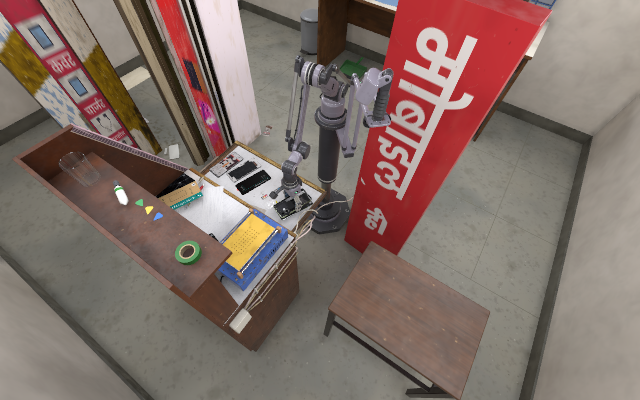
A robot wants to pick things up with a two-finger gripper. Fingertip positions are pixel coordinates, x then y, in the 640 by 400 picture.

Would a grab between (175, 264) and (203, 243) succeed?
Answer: Yes

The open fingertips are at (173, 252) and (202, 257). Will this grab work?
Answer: Yes

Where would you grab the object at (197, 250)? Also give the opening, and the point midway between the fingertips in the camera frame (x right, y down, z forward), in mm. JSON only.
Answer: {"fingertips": [[175, 264], [202, 243]], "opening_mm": 85, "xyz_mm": [-347, 142, 796]}

